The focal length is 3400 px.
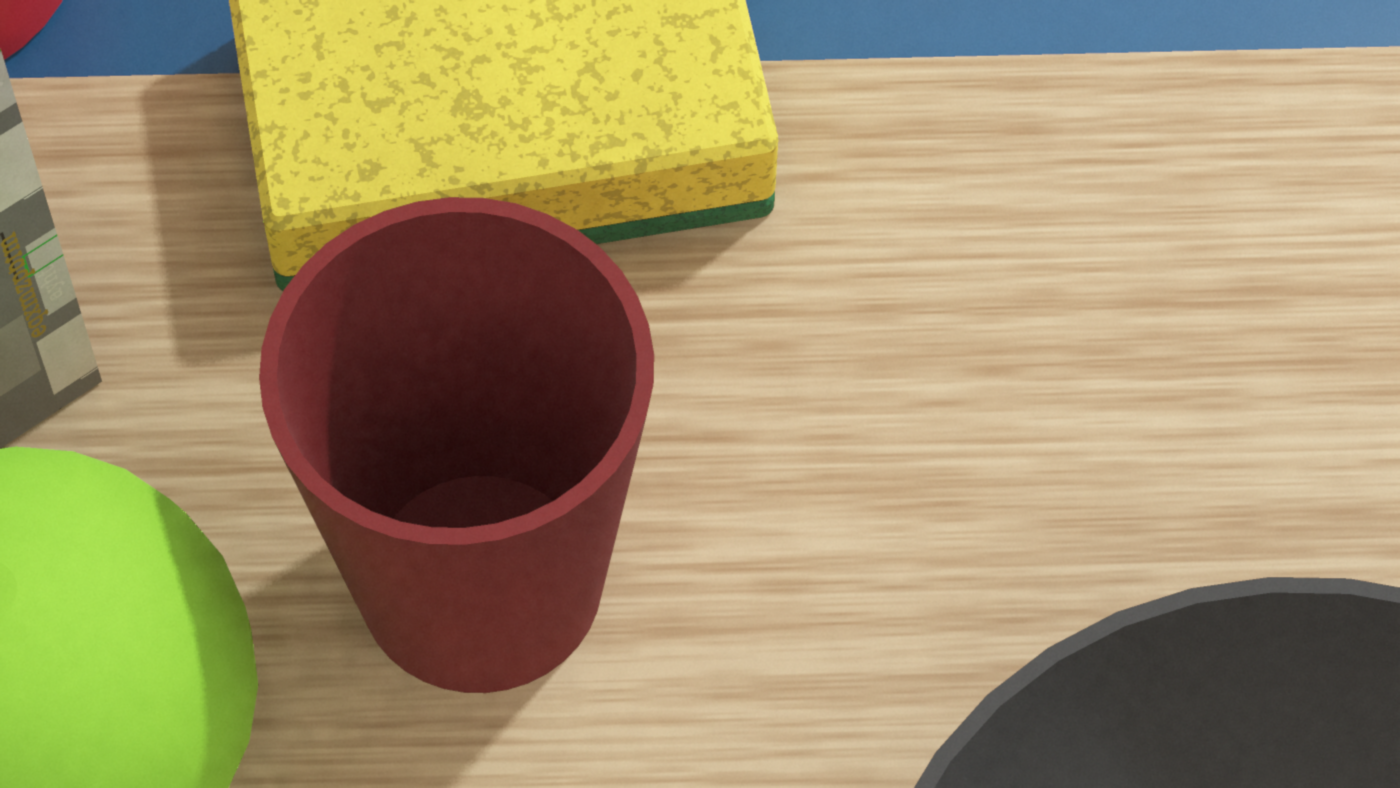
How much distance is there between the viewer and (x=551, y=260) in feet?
1.94

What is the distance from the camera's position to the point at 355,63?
0.67 metres

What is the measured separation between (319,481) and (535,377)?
7.1cm

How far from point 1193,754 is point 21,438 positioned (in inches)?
9.18

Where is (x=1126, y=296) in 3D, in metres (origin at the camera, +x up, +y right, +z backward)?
(0.019, 0.085, -0.679)

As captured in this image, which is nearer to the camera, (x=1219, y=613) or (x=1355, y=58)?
(x=1219, y=613)

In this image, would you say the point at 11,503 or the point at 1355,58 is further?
the point at 1355,58

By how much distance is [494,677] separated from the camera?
629mm

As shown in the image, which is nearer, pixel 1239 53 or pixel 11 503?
pixel 11 503

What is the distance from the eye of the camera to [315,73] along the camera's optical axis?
66.9cm

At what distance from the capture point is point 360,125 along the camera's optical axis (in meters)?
0.66

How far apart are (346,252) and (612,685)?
0.11 m

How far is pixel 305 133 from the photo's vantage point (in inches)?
26.08

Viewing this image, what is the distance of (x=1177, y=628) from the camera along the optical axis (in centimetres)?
59.4

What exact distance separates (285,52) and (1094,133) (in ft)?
0.54

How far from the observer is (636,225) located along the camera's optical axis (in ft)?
2.23

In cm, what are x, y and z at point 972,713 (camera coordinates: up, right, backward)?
(-5.5, 4.7, -58.1)
